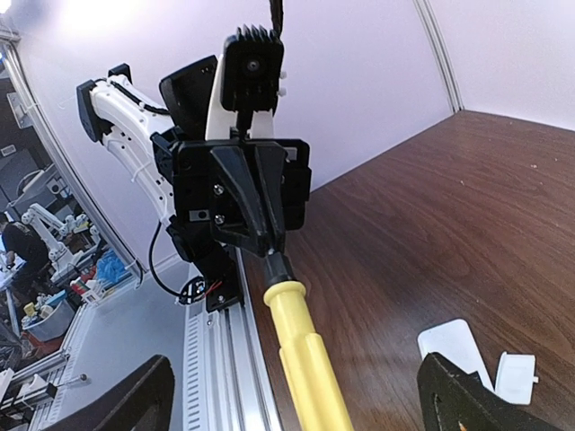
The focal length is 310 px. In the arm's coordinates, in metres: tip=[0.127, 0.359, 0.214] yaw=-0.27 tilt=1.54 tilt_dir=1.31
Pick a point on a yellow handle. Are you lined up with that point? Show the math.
Yellow handle: at (300, 347)
Going straight down, the gripper lands at: (305, 386)
Error right in the picture ≈ 0.000 m
Error up in the picture ≈ 0.014 m
Picture right, in the arm's axes = (cos(yaw), sin(yaw)) = (cos(-0.27), sin(-0.27)) = (0.964, -0.267)
Picture up, in the arm's axes = (-sin(yaw), cos(yaw)) = (0.267, 0.964)
Move = error right × picture right + error up × picture up = 0.000 × (0.964, -0.267) + 0.014 × (0.267, 0.964) = (0.004, 0.013) m
Goal = tip + move = (0.127, 0.359) + (0.004, 0.013) = (0.131, 0.372) m
Distance to move = √(0.004² + 0.013²) = 0.014 m
Lined up (within 0.02 m)? 0.014 < 0.02, so yes
